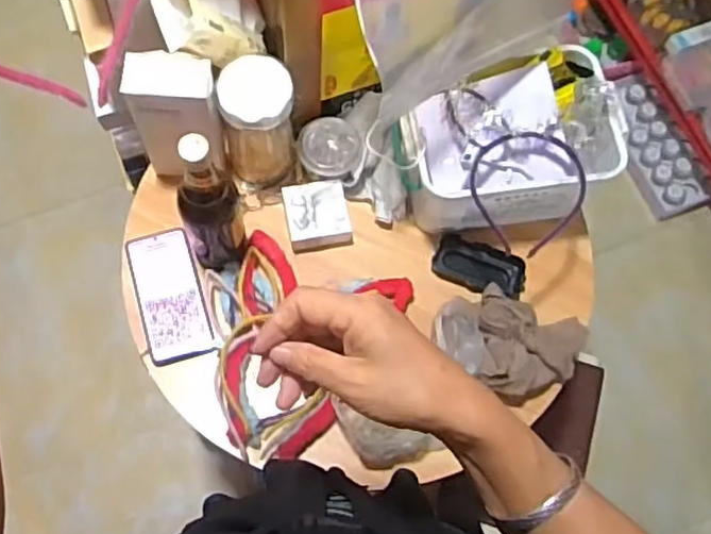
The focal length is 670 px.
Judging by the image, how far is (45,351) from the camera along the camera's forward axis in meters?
1.396

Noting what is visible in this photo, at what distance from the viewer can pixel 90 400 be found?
4.554ft

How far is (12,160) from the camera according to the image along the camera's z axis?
5.008 feet

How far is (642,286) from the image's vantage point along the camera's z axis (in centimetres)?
154.8

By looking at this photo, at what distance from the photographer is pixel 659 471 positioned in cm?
152.5

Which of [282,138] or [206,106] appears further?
[282,138]

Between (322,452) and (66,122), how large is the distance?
1.125 metres

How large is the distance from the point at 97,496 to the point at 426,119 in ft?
3.425

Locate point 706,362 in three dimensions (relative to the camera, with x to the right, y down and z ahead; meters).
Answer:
(0.741, 0.204, 1.496)

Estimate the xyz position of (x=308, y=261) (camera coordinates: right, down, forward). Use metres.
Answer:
(-0.059, -0.007, 0.838)

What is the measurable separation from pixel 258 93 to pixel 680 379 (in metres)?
1.175

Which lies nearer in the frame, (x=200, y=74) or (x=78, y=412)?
(x=200, y=74)

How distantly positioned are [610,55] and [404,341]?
1562mm

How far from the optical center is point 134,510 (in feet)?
4.412

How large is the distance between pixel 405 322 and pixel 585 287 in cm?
52.3

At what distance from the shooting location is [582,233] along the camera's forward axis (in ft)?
2.860

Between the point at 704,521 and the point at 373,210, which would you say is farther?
the point at 704,521

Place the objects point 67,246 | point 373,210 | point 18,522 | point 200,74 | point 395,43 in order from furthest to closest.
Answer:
point 67,246, point 18,522, point 373,210, point 395,43, point 200,74

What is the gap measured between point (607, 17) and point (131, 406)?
1438 mm

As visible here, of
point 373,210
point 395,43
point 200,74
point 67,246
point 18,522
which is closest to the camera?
point 200,74

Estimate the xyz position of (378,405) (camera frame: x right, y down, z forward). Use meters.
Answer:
(0.013, 0.077, 0.375)

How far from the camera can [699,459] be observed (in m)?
1.454

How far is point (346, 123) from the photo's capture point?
852 mm
